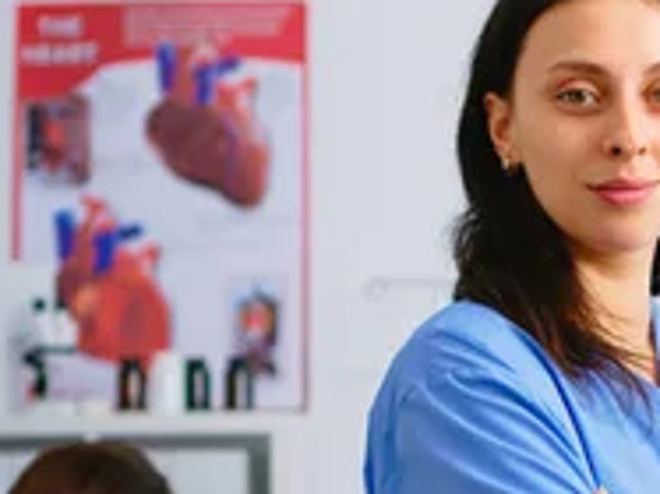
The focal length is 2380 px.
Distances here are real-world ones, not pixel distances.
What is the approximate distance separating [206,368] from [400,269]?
19.6 inches

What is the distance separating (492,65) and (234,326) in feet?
12.7

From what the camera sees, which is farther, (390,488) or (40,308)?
(40,308)

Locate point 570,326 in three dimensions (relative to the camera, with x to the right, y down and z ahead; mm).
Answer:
(163, 54, 1620)

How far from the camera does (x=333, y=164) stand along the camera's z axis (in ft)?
18.2

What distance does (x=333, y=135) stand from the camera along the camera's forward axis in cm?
556

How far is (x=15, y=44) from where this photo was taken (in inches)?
224

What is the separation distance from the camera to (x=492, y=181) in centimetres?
170

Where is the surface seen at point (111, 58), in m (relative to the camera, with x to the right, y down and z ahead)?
(-0.50, -0.44, 5.65)

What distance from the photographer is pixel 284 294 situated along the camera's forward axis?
552 centimetres

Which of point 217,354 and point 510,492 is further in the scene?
point 217,354

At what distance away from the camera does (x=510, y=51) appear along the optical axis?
1.68m

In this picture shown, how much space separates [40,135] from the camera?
18.6ft

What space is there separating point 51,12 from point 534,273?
4153 millimetres

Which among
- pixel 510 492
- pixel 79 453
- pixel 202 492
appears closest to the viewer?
pixel 510 492

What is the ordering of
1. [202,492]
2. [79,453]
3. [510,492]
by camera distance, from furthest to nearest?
[202,492] → [79,453] → [510,492]

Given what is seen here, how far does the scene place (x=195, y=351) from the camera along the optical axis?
554cm

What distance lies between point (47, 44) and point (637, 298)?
13.5 ft

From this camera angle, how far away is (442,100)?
550cm

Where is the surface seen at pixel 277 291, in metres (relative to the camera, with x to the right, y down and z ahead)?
(-0.12, 0.10, 5.53)

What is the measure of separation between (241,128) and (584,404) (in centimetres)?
403

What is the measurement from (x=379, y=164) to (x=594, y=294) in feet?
12.8

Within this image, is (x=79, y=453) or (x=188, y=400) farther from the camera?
(x=188, y=400)
